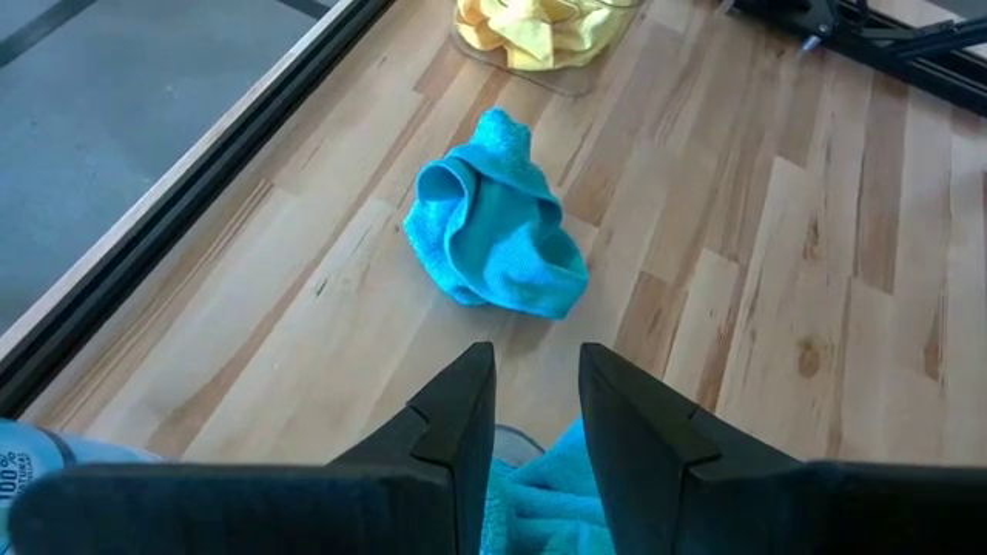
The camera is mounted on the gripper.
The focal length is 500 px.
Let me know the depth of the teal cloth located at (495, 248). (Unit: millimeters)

It's 338 millimeters away.

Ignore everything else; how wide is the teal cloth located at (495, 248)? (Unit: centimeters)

11.0 centimeters

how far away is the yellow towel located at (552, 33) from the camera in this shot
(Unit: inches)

Estimated at 17.3 inches.

